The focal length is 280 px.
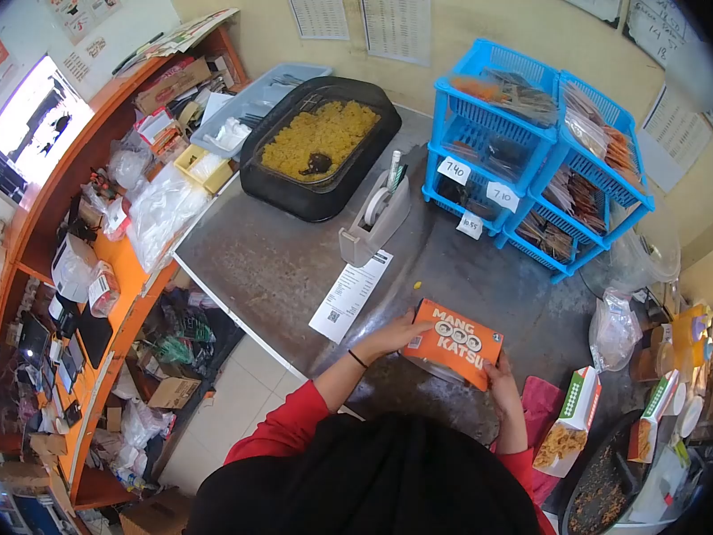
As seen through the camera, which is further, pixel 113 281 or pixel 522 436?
pixel 113 281

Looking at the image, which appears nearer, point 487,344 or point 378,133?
point 487,344

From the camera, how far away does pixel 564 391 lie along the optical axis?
16.68 inches

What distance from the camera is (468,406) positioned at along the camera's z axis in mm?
456

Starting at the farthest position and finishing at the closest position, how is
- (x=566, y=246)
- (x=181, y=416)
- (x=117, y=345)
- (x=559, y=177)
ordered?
(x=181, y=416)
(x=117, y=345)
(x=566, y=246)
(x=559, y=177)

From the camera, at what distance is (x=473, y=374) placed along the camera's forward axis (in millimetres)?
379

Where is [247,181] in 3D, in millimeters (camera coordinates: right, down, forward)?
(-288, -231, 671)

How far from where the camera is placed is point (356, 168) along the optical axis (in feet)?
2.16

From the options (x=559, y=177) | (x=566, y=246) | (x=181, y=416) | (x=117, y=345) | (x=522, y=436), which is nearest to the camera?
(x=522, y=436)

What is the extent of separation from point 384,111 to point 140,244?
0.82 meters

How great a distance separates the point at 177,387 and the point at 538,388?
1.37 m

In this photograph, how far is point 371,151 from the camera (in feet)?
2.21

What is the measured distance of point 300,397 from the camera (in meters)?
0.37

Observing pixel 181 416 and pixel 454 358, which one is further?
pixel 181 416

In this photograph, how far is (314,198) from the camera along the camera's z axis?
25.09 inches

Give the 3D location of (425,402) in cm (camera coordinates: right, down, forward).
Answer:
(13.8, 26.1, 48.0)

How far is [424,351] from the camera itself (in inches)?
16.05

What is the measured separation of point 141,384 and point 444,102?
1544mm

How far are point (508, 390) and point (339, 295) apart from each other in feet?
1.23

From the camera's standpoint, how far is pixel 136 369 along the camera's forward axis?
97.0 cm

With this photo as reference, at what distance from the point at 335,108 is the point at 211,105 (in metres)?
0.52

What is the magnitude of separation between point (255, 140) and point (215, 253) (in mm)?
325

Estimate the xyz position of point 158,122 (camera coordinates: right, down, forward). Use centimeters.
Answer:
(-66.6, -49.7, 65.6)
